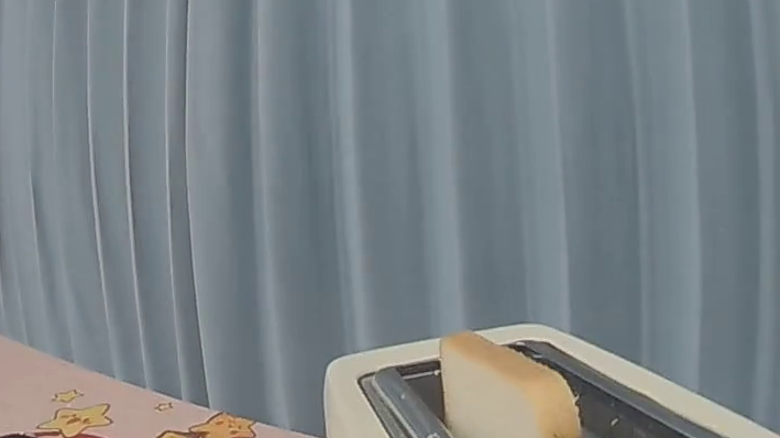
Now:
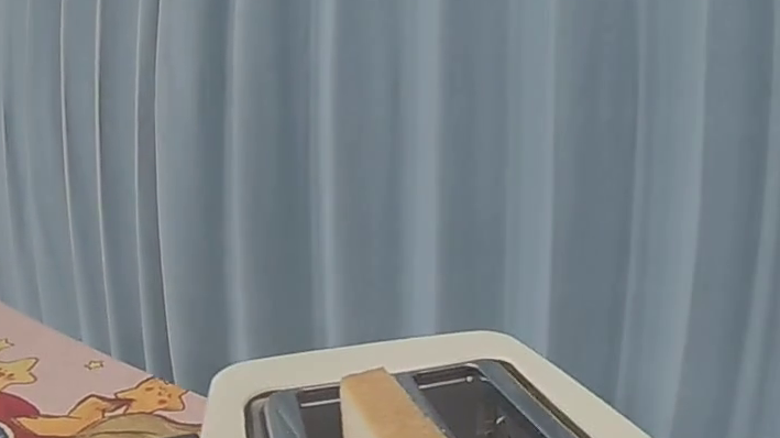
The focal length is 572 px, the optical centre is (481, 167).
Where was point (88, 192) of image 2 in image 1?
[121, 257]
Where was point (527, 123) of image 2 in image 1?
[538, 166]
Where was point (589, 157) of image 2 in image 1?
[596, 193]
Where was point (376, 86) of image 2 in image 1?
[397, 142]
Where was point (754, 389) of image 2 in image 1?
[768, 396]
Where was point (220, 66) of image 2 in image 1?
[247, 132]
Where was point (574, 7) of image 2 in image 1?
[573, 58]
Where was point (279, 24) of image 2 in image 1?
[302, 90]
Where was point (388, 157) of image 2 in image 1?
[412, 207]
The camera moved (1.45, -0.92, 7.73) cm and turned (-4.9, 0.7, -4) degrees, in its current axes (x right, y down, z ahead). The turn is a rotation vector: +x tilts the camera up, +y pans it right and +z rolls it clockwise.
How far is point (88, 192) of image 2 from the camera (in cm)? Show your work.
Match in image 1: (121, 257)
Lens distortion: too large to triangulate
Estimated depth ≈ 124.2 cm
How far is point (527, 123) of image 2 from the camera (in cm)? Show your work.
Match in image 1: (538, 166)
Lens distortion: small
Without the rotation = (538, 166) rotated by (4.9, -0.7, 4) degrees = (533, 121)
Shift in x = 533 − 527 = 6 px, too small to triangulate
Estimated depth ≈ 76.5 cm
